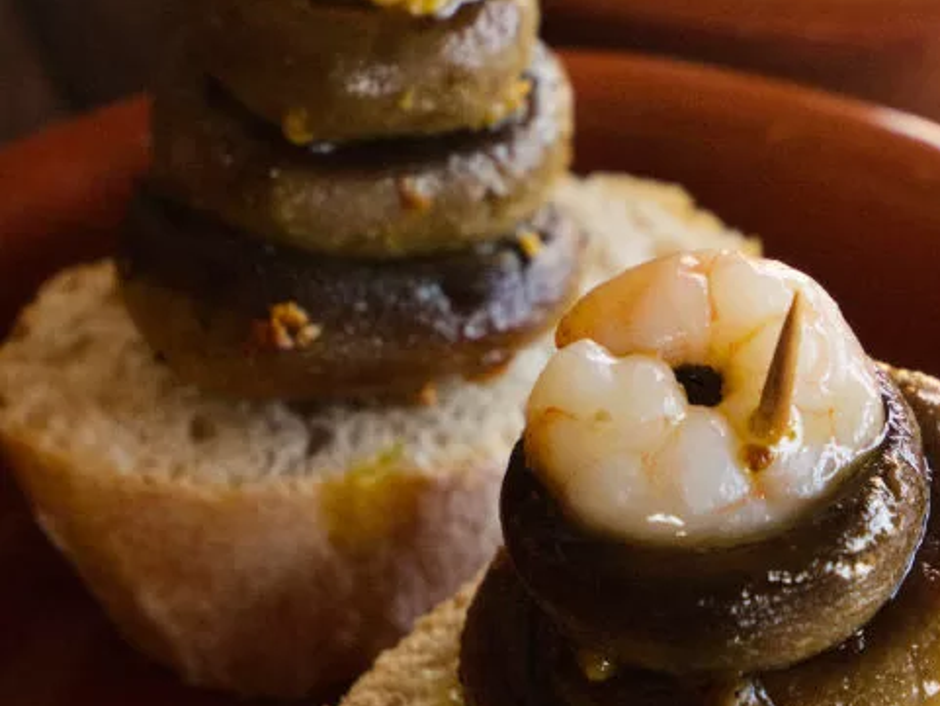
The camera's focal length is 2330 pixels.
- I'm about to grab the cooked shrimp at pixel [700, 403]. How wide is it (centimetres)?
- 3.0 cm
